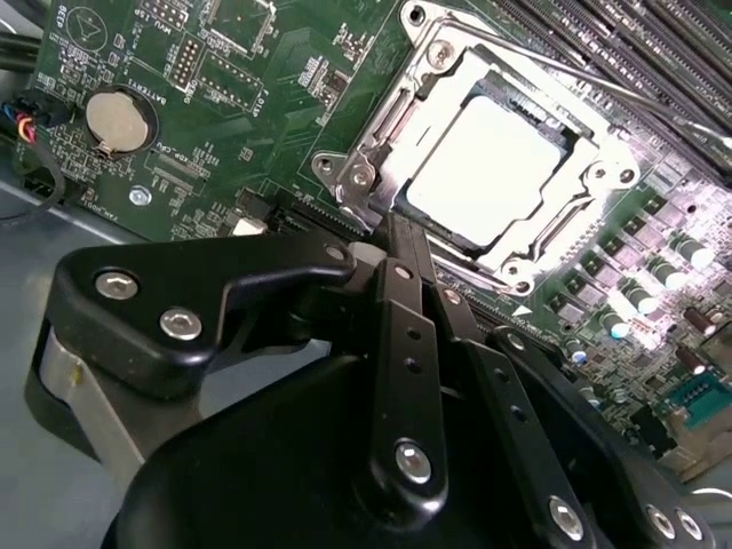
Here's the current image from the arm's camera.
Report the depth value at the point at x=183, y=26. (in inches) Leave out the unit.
5.5
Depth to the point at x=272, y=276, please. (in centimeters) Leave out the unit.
9.4
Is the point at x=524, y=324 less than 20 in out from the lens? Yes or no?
yes
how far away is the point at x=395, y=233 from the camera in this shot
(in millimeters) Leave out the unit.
142
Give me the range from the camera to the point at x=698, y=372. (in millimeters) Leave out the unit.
195
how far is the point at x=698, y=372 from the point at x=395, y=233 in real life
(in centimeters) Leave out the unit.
15.6
